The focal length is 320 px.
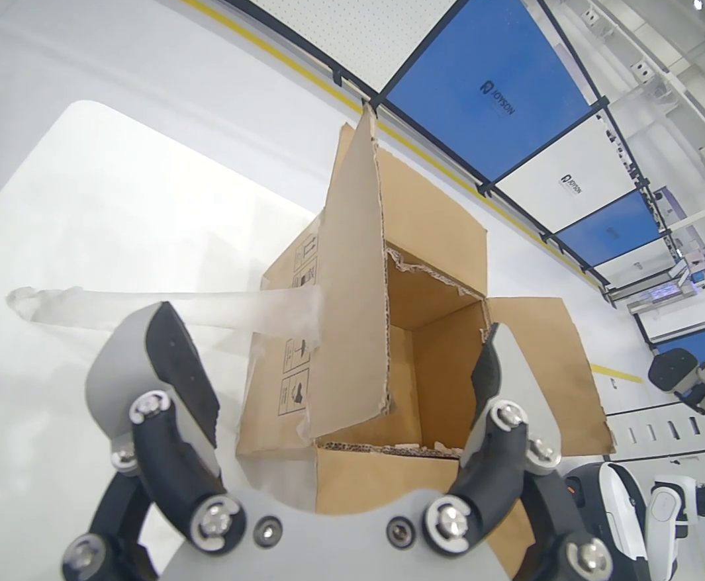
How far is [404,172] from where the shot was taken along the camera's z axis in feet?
1.421

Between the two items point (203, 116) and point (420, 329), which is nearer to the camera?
point (420, 329)

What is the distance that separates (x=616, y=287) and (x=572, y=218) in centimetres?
226.6

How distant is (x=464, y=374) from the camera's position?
0.486 metres

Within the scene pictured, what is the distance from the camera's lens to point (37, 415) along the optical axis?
9.32 inches

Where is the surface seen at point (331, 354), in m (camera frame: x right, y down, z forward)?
(-0.014, 0.046, 0.225)

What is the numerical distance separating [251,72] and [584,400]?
6.564 feet

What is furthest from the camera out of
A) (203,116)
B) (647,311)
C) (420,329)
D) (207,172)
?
(647,311)

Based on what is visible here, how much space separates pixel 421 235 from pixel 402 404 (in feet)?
0.894

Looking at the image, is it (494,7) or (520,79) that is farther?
(520,79)

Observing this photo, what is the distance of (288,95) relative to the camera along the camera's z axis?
1802 millimetres

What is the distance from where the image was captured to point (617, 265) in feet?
14.695

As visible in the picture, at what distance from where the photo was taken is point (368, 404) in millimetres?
153

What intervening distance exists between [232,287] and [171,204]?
135 millimetres

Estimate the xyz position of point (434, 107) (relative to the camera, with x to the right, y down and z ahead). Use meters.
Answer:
(0.607, -1.362, 2.434)

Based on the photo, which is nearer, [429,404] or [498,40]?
[429,404]

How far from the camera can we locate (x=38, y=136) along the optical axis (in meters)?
0.897

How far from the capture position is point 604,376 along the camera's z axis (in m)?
3.312

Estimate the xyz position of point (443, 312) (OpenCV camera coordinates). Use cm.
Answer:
(15.0, 3.6, 53.1)

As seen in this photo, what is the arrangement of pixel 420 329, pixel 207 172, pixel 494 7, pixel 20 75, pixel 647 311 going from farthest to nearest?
pixel 647 311, pixel 494 7, pixel 20 75, pixel 420 329, pixel 207 172

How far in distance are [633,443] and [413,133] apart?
2984 mm

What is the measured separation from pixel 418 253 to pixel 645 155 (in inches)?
257.88

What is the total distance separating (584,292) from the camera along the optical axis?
4.096 m
